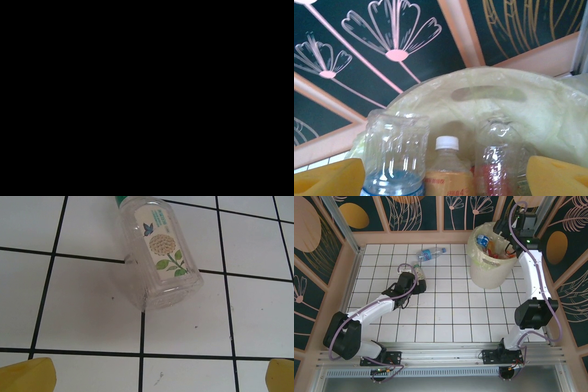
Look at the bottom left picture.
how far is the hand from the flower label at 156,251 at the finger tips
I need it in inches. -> 4.6 inches
